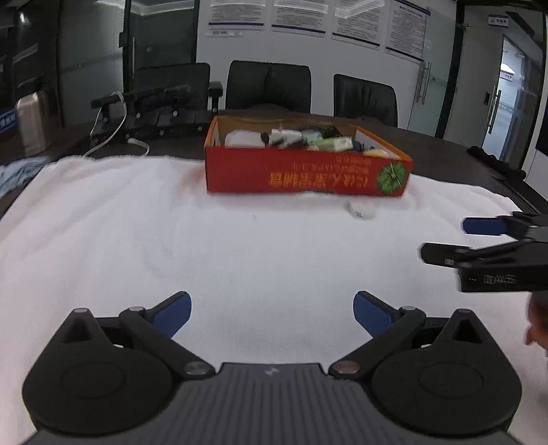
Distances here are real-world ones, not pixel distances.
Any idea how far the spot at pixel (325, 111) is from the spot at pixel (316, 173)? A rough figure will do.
9 feet

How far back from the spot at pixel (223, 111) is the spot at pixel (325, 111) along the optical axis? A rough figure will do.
6 feet

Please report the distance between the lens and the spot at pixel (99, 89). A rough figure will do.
7 feet

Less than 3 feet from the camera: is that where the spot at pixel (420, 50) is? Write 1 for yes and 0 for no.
0

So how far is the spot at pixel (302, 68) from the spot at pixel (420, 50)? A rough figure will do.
8 feet

